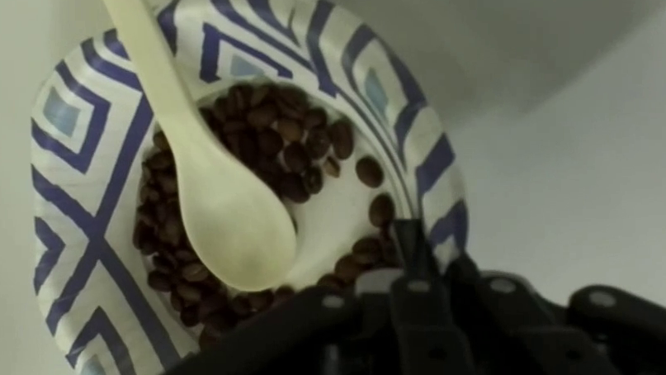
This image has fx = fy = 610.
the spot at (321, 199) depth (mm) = 196
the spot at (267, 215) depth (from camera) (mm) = 196
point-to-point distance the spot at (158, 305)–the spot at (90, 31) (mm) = 102
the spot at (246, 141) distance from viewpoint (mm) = 198
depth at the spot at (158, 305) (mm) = 219
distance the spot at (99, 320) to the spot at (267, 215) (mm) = 71
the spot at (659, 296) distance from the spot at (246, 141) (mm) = 130
